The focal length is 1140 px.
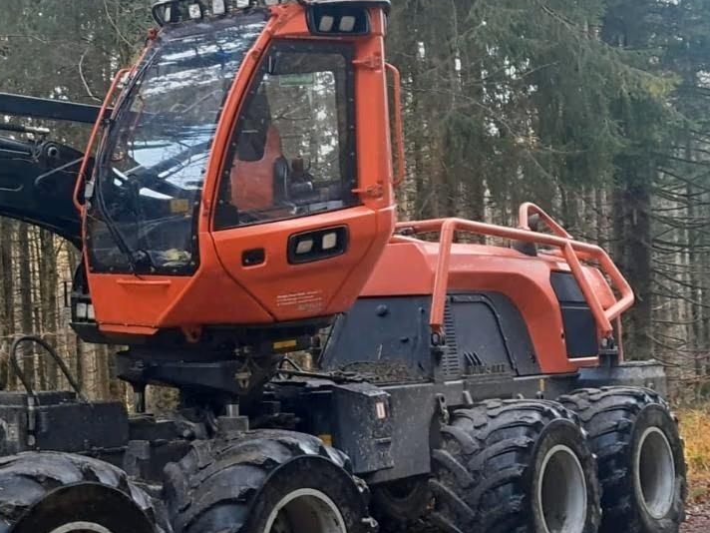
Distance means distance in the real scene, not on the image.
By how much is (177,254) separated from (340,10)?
1.73 meters

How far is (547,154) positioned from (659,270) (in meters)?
5.94

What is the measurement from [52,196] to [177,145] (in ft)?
2.58

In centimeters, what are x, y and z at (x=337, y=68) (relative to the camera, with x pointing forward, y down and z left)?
(657, -113, 11)

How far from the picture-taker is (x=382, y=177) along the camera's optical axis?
21.8 ft

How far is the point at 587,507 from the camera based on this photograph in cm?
797

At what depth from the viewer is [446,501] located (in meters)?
7.39

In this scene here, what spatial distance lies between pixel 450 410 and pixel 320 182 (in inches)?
87.4

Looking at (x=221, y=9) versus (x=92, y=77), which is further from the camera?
(x=92, y=77)

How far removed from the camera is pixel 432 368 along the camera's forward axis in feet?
26.1

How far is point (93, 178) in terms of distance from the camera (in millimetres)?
6241

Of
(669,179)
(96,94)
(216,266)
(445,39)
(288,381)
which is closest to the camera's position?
(216,266)

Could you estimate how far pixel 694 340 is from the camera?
2655cm

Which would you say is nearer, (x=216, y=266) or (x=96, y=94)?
(x=216, y=266)

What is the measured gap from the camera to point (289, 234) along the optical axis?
6.09 meters

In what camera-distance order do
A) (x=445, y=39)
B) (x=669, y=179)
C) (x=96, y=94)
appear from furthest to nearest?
(x=669, y=179) > (x=445, y=39) > (x=96, y=94)

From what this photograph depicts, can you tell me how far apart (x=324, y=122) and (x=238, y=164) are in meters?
0.70

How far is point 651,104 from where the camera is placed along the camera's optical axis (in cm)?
1772

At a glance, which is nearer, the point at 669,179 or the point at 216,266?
the point at 216,266

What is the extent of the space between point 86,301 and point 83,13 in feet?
21.6

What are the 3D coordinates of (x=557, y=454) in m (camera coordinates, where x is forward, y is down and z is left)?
(7.86, 1.24, -1.31)

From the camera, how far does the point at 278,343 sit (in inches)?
258

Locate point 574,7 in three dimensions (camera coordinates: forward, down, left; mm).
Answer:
(15686, -3438, -2868)
